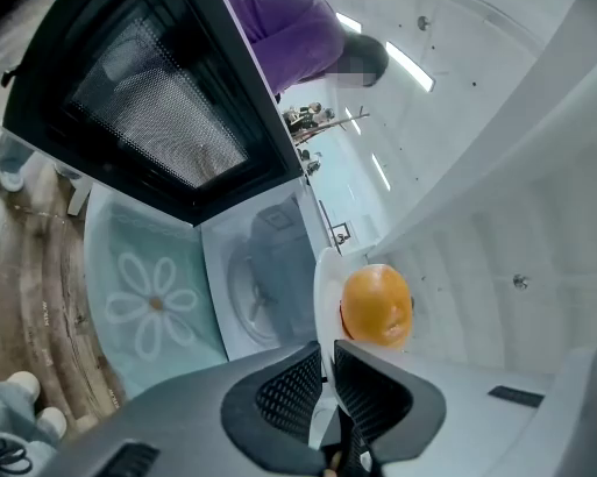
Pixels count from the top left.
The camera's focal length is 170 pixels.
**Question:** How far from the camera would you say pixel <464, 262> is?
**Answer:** 253.9 cm

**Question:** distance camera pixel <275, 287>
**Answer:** 47.7 cm

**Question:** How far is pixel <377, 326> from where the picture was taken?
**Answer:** 12.1 cm

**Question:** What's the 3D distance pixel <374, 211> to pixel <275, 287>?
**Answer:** 503.4 cm

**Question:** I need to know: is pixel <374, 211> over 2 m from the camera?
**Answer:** yes

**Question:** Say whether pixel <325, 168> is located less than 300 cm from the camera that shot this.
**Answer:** no

